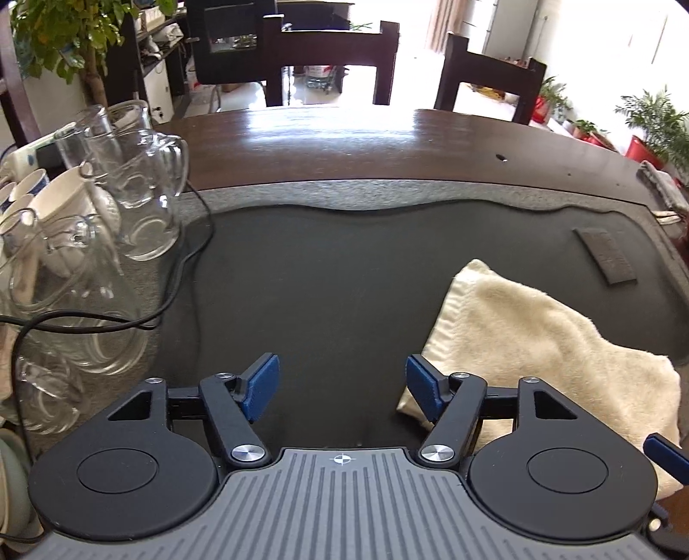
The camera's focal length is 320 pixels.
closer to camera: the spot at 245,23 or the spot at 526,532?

spot at 526,532

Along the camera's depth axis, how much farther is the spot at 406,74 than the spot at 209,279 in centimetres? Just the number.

233.0

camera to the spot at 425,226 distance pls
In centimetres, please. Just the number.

31.6

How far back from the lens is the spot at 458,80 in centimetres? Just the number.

86.2

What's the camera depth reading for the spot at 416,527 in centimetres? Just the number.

4.2

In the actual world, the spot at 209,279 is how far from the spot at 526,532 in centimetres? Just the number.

26.7

